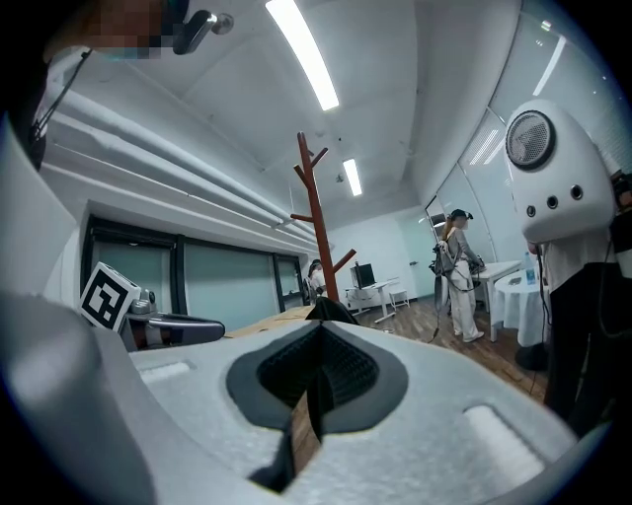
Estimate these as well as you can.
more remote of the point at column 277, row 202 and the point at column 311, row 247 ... point at column 311, row 247
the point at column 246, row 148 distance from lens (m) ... 2.09
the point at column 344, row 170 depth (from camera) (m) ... 3.23
